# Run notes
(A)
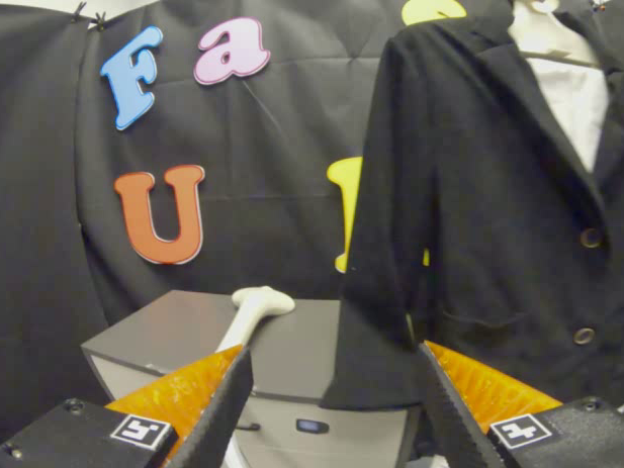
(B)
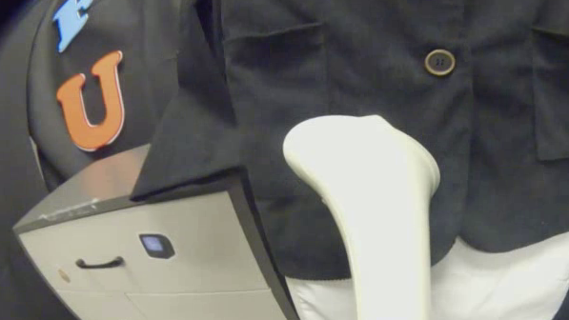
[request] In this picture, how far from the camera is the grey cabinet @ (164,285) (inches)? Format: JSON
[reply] {"result_in": 14.2}
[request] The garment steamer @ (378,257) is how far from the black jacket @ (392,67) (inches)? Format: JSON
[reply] {"result_in": 6.5}
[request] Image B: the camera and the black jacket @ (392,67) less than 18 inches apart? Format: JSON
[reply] {"result": true}
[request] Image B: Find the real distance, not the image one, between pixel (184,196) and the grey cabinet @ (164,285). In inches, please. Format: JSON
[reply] {"result_in": 7.0}
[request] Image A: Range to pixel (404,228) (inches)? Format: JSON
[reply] {"result_in": 12.8}
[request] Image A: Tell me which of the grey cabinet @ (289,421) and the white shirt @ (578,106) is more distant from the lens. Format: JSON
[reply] {"result": "grey cabinet"}
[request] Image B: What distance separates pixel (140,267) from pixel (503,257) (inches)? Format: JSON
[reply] {"result_in": 16.9}
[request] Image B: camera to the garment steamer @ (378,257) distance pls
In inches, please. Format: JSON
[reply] {"result_in": 4.5}
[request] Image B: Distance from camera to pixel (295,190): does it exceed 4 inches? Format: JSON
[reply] {"result": true}
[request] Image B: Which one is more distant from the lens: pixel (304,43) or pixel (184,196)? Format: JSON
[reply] {"result": "pixel (184,196)"}
